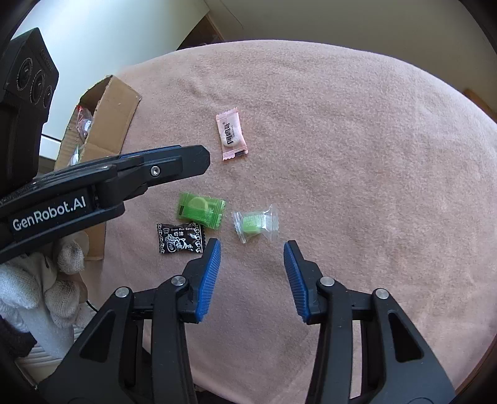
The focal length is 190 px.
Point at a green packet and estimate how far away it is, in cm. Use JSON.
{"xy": [204, 211], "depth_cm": 15.4}
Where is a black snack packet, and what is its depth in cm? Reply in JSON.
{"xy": [187, 236], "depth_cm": 15.5}
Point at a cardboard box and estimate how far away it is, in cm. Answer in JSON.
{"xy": [111, 100], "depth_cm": 17.5}
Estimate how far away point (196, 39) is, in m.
0.55
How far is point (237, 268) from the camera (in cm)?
14.4
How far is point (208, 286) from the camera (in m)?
0.08
